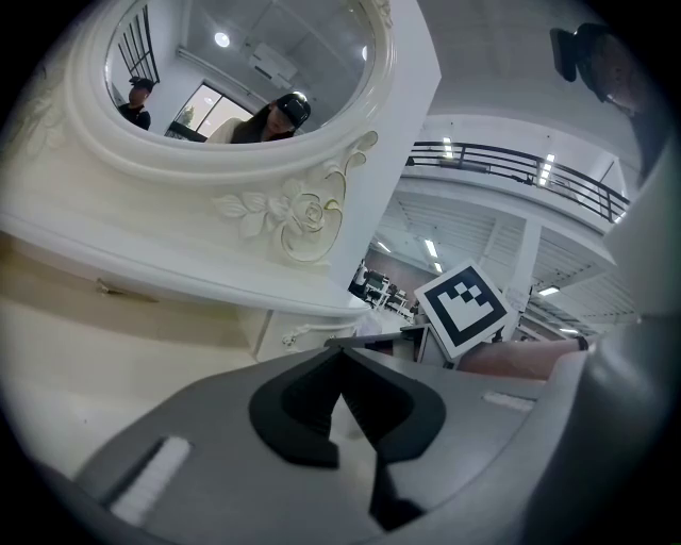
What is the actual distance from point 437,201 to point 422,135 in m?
2.809

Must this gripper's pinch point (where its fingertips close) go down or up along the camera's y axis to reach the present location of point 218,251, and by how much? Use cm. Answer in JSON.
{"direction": "up", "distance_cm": 8.1}

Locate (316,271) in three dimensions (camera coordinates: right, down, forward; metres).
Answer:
(-0.050, 0.001, 0.329)

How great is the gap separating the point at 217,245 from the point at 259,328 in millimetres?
127

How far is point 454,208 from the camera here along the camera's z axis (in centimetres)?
220.5

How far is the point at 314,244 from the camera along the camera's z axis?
29.6cm

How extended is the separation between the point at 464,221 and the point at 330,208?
10.938ft

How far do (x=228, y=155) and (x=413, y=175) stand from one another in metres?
2.882

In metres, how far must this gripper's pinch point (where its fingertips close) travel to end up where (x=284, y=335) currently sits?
0.100

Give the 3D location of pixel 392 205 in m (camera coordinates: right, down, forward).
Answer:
(1.192, -1.532, 3.484)

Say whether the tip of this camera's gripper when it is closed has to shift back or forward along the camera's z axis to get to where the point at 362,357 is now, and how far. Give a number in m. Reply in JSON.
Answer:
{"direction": "back", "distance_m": 0.020}

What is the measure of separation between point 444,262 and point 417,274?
981 mm

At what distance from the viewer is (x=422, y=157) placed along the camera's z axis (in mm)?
2557

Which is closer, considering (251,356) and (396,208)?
(251,356)

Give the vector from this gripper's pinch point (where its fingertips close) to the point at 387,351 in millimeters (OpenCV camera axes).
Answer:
(39, 27, 39)

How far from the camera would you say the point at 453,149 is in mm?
2229

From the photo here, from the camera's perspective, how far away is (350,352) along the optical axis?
0.313ft

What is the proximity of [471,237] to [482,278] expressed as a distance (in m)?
3.846

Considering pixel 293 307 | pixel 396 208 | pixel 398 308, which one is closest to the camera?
pixel 293 307

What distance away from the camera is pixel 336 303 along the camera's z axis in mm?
205

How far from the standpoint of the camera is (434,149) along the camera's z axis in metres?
2.481

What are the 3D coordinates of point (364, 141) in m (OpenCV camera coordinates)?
(0.048, -0.265, 0.271)

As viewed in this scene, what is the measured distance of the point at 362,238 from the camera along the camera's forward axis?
45.3 cm

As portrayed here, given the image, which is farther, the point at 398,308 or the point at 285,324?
the point at 398,308

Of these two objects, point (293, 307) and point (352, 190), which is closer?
point (293, 307)

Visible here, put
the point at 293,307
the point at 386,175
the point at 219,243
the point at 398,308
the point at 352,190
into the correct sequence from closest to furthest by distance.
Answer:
the point at 293,307 → the point at 219,243 → the point at 352,190 → the point at 386,175 → the point at 398,308

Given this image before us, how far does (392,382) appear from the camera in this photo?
0.062 m
